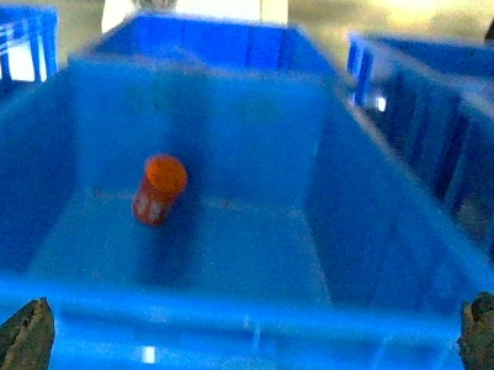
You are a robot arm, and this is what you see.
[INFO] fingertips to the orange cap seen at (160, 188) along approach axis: 40.8 centimetres
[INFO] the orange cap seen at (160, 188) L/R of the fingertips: left
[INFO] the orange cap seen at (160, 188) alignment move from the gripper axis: left: 5.0 centimetres; down: 15.8 centimetres
